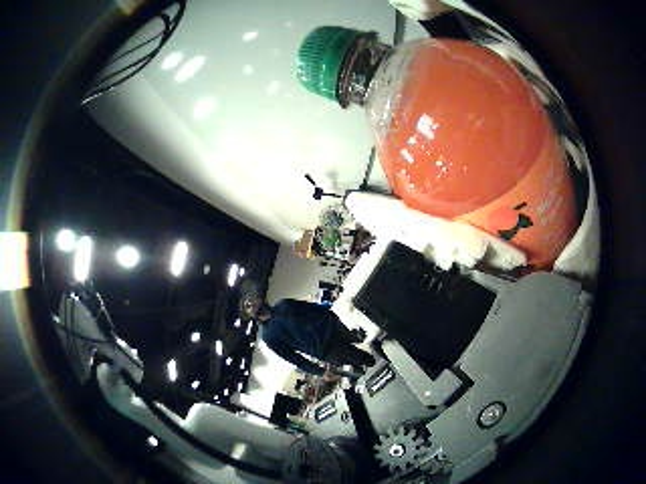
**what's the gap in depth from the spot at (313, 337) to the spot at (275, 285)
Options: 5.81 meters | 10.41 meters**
5.81 meters

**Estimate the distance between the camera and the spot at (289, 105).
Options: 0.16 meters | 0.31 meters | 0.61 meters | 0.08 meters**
0.61 meters

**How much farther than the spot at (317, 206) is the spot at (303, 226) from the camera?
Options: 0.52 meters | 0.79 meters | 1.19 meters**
1.19 meters

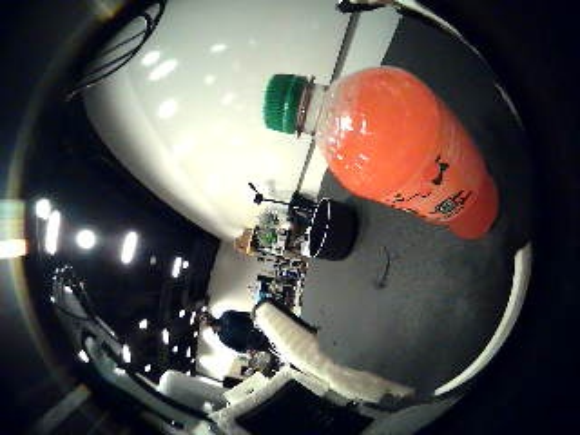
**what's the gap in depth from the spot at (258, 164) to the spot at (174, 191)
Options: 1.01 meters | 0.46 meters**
1.01 meters

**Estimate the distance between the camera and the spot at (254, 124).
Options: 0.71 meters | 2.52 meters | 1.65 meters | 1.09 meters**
0.71 meters

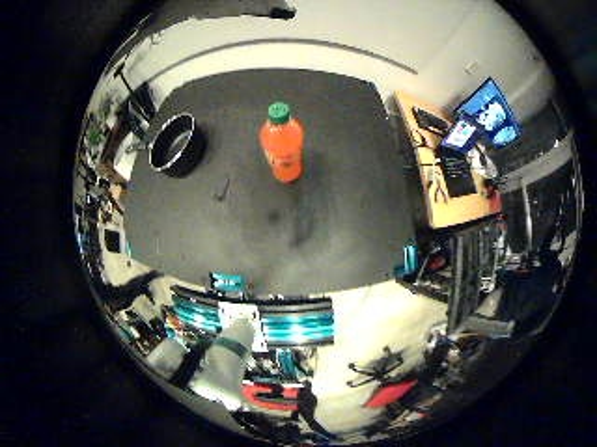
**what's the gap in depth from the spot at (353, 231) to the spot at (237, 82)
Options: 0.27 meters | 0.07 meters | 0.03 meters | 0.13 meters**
0.13 meters

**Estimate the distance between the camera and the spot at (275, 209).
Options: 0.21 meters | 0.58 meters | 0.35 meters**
0.35 meters

